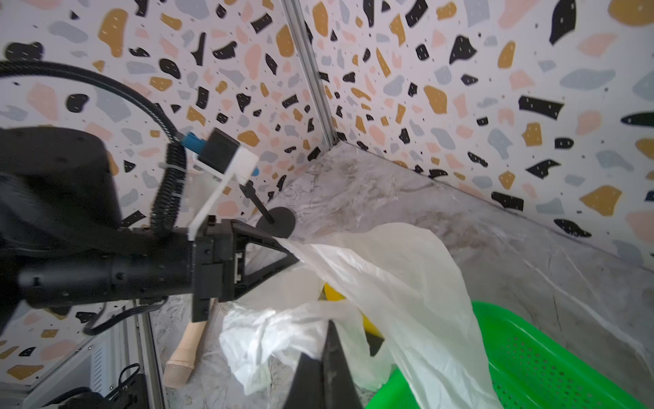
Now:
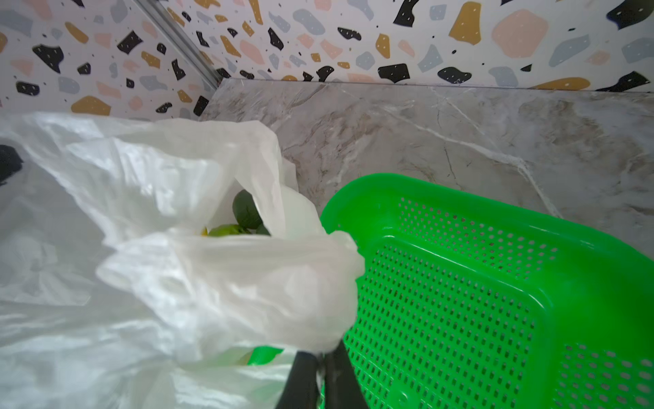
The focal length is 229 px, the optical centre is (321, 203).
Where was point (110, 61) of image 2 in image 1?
[273, 111]
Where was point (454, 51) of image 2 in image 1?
[579, 211]
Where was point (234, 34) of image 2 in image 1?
[370, 119]
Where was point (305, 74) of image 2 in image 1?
[417, 166]
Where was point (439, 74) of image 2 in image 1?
[556, 221]
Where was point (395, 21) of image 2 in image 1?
[528, 170]
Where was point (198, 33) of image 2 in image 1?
[339, 107]
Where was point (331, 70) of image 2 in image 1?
[445, 174]
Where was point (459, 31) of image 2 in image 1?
[591, 200]
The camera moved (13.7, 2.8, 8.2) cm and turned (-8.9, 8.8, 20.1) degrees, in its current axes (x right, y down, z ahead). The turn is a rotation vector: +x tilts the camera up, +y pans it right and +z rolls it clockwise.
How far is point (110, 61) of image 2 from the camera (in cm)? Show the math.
Same point in image 1: (273, 111)
Lens distortion: small, but non-square pixels can throw off triangulation
Depth ≈ 50.0 cm
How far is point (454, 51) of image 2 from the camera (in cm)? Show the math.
Same point in image 1: (579, 211)
Lens distortion: small, but non-square pixels can throw off triangulation
Depth ≈ 34.7 cm
